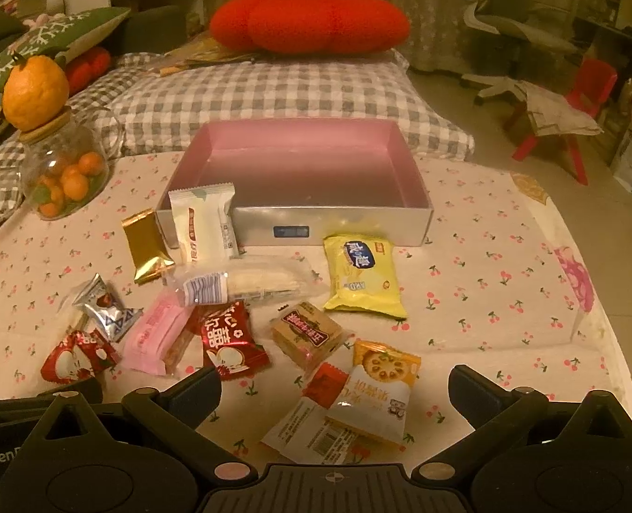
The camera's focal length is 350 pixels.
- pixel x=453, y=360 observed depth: 24.5 cm.
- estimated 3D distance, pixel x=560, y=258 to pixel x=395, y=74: 41.9 cm.
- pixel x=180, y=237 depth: 29.3 cm.
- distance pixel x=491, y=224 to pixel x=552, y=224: 10.2 cm.
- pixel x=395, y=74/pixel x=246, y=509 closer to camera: Pixel x=246, y=509.
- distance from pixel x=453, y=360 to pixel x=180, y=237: 25.1 cm.
